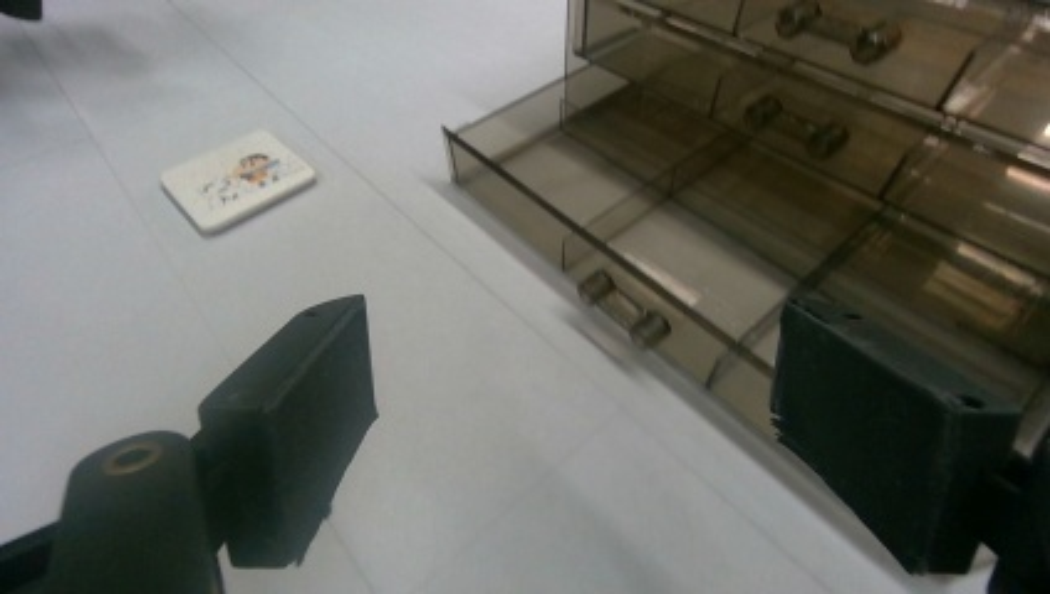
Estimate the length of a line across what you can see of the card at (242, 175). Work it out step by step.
Real size ~ 5.5 cm
Edges: (181, 206), (290, 152)
Size in pixels = sqrt((290 - 181)**2 + (206 - 152)**2) = 122 px
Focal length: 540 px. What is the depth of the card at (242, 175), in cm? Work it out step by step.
Depth = focal length * real size / size in pixels = 540 * 5.5 / 122 = 24.3 cm
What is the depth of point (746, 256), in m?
0.221
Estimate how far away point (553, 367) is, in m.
0.191
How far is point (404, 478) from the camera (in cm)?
16.6
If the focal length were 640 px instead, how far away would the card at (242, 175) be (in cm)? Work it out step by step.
Depth = focal length * real size / size in pixels = 640 * 5.5 / 122 = 28.9 cm
